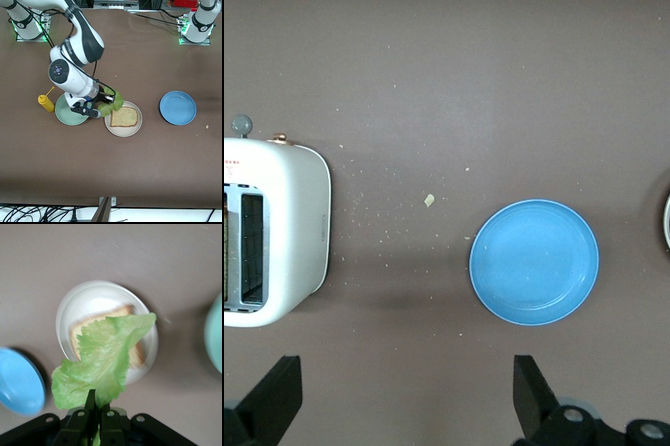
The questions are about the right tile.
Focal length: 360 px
Ranking the spot at (305, 366) and the toaster at (290, 231) by depth, the farther comes out as the spot at (305, 366).
From where the picture was taken, the spot at (229, 291) is about 16.1in away.
The vector from the spot at (423, 218) to the toaster at (290, 231) has a length of 8.4in.
The distance of the spot at (293, 180) from the spot at (229, 291) is about 5.9in.
